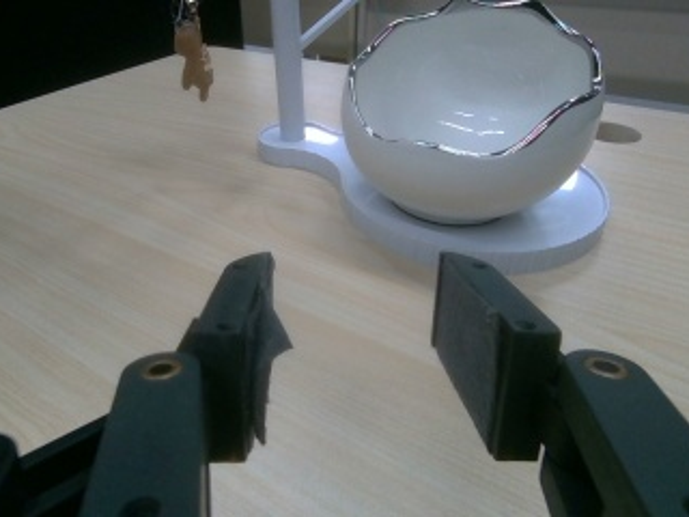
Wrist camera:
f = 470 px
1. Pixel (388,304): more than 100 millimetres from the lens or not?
yep
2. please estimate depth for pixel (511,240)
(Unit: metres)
~0.259 metres
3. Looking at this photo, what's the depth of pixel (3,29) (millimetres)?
~668 millimetres
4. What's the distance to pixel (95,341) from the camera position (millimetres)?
~211 millimetres
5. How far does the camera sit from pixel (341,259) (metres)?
~0.266 metres
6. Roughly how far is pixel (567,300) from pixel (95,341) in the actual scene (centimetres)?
~23.0 centimetres
